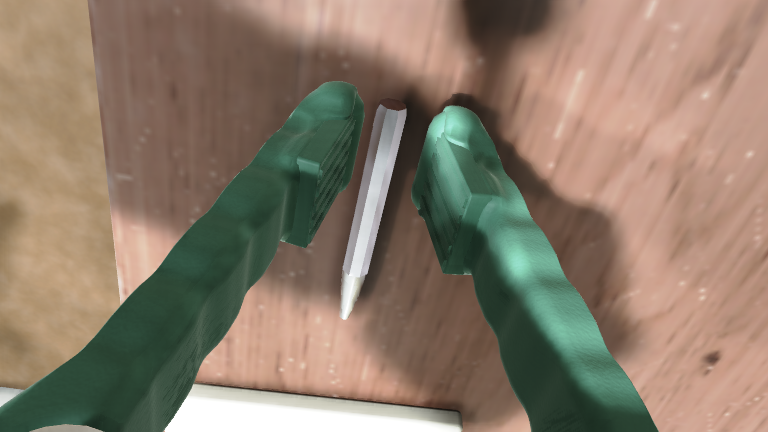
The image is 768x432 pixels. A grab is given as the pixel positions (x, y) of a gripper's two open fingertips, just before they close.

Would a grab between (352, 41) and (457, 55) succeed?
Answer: No

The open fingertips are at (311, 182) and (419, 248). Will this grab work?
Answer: Yes

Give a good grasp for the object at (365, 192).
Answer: [[322, 209], [409, 225]]

